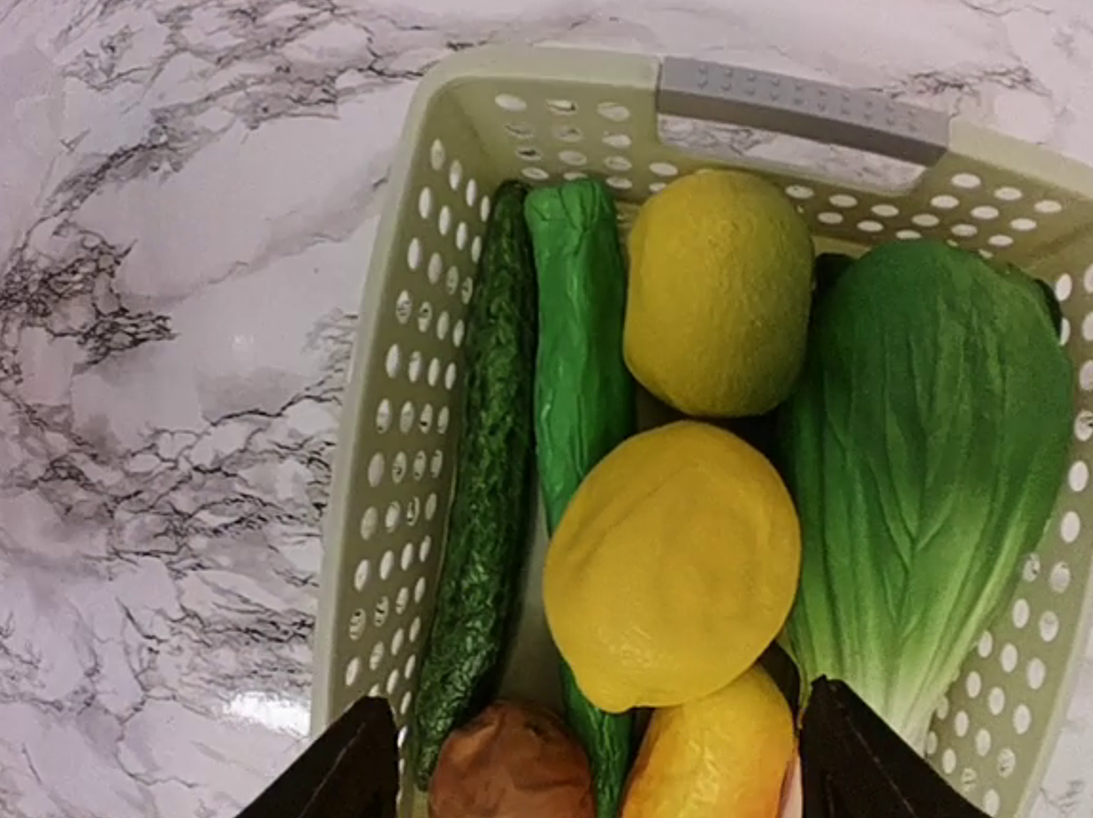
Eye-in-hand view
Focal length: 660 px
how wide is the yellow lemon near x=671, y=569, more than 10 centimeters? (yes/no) no
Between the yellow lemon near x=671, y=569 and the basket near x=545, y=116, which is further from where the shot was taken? the basket
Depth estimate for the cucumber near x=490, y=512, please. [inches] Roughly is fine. 8 inches
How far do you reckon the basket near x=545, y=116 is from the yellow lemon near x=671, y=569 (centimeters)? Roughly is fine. 13 centimeters
